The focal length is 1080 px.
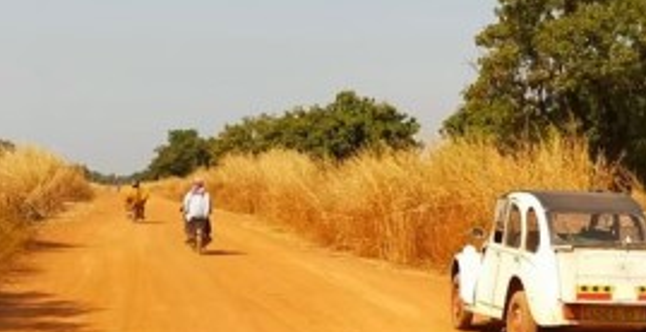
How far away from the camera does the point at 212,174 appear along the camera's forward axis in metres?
67.5

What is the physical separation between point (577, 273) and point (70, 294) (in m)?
9.13

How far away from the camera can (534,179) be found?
19.6 meters

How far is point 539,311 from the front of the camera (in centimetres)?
1149

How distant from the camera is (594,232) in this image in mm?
12401

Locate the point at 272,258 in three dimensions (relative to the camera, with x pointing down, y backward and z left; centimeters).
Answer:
(213, -2493, 116)

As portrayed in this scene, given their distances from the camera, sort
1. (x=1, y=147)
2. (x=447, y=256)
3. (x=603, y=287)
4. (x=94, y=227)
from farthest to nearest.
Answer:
(x=1, y=147) → (x=94, y=227) → (x=447, y=256) → (x=603, y=287)

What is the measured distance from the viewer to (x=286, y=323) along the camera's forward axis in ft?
45.9

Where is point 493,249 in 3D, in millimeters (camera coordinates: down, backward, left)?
(1018, -13200, -2097)

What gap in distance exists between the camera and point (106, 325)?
13.7 metres

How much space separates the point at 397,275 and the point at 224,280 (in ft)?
12.0

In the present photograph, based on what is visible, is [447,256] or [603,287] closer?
[603,287]

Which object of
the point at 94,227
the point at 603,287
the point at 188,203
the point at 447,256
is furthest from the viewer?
the point at 94,227

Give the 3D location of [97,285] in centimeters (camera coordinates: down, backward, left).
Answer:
(206, -1881, 389)

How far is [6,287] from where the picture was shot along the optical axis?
18.5m

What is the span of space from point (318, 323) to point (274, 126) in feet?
203

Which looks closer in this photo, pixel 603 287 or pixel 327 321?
pixel 603 287

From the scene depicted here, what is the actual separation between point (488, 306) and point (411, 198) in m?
11.1

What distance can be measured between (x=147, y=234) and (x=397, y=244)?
37.7 ft

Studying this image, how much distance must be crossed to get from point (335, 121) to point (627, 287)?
5124cm

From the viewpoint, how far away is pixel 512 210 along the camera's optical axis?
1308 centimetres

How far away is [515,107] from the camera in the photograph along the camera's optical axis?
113ft

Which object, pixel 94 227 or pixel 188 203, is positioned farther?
pixel 94 227
